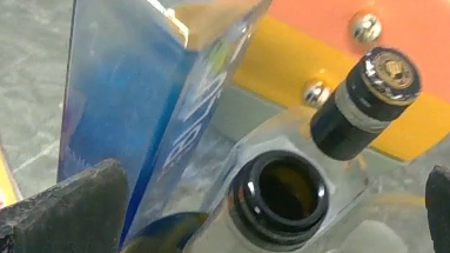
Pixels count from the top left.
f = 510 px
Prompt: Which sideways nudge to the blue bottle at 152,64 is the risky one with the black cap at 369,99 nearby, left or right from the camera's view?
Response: Right

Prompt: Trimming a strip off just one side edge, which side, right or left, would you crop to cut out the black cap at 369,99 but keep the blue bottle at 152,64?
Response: Right

